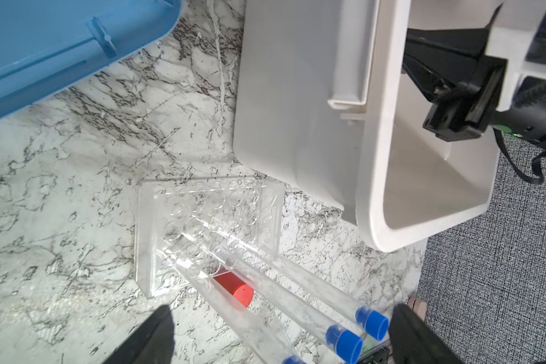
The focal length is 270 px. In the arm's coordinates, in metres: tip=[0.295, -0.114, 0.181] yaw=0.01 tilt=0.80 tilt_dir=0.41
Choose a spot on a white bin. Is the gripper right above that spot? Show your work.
White bin: at (301, 84)
Going straight down, the gripper lands at: (127, 203)
Offset right in the picture ≈ 0.090 m
Offset up in the picture ≈ 0.085 m
Picture right, in the arm's axes = (cos(yaw), sin(yaw)) = (cos(0.01), sin(0.01)) = (1.000, 0.010)
Picture up, in the arm's axes = (-sin(yaw), cos(yaw)) = (-0.010, 1.000)
Move = offset right × picture right + offset up × picture up = 0.090 × (1.000, 0.010) + 0.085 × (-0.010, 1.000) = (0.089, 0.086) m
Target = tip + move = (0.295, -0.114) + (0.089, 0.086) = (0.384, -0.028) m
Length of the move = √(0.089² + 0.086²) = 0.124 m
Lined up (within 0.02 m)? 0.124 ≥ 0.02, so no
